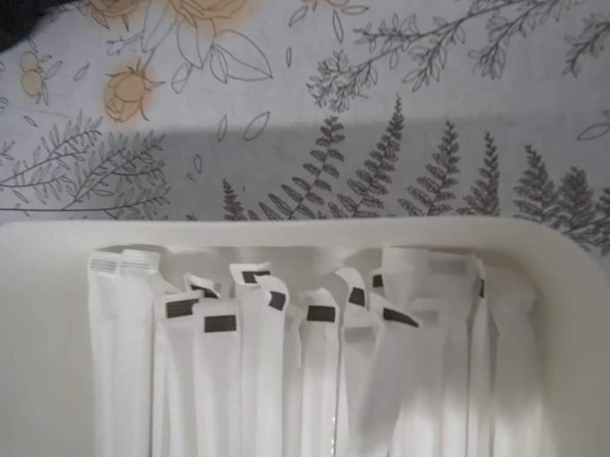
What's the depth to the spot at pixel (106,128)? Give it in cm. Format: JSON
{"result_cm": 17.4}

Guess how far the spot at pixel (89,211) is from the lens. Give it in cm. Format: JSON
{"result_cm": 17.7}

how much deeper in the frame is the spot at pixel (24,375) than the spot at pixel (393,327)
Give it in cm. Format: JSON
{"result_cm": 2.5}

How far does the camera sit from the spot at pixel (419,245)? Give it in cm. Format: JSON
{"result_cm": 12.3}

